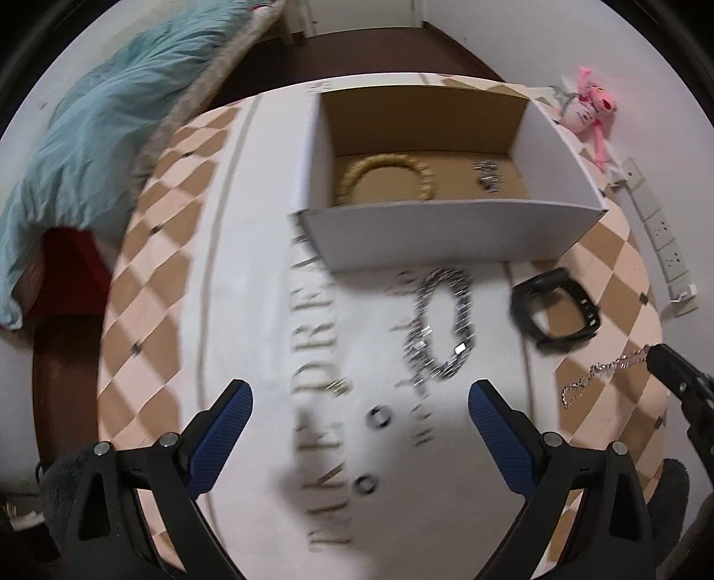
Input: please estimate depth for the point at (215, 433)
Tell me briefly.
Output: Roughly 7.5 cm.
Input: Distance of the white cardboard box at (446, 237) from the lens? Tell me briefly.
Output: Close to 14.1 cm.
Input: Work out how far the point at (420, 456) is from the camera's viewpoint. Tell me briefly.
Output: About 14.2 cm.
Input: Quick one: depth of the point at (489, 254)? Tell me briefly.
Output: 16.4 cm or so.
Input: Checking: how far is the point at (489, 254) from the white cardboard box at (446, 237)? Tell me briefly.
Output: Just about 4.4 cm.
